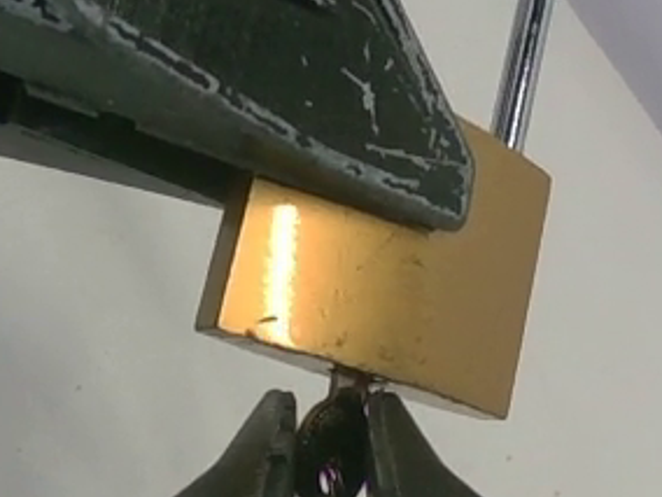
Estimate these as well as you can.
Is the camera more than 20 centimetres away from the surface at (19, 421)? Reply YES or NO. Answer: YES.
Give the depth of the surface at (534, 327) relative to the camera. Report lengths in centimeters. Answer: 42.6 centimetres.
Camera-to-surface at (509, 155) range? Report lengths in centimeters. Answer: 15.6 centimetres.
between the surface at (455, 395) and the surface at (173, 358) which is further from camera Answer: The surface at (173, 358).
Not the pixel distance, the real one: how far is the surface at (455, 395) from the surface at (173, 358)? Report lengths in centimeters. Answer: 18.3 centimetres.
